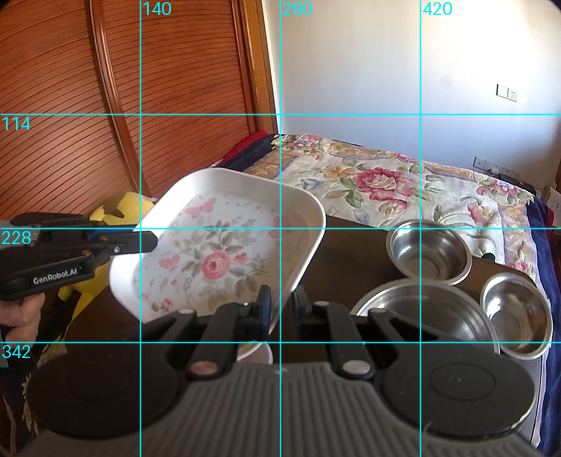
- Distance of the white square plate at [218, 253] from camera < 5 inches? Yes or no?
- no
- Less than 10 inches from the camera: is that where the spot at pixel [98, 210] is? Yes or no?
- no
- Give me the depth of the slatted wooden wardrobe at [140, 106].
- approximately 29.3 inches
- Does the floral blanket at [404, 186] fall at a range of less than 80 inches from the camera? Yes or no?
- yes
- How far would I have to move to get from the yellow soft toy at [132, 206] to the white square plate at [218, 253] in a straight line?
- approximately 26.9 inches
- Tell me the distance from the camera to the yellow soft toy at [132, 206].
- approximately 27.8 inches
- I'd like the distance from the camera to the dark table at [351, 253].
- approximately 15.0 inches
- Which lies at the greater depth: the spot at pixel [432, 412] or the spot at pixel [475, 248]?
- the spot at pixel [475, 248]
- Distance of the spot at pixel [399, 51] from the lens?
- approximately 54.0 inches
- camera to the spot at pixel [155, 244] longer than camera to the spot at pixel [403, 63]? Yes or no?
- no
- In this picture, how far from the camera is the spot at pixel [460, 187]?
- approximately 37.4 inches
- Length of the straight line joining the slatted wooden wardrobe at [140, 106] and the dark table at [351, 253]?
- approximately 33.7 inches
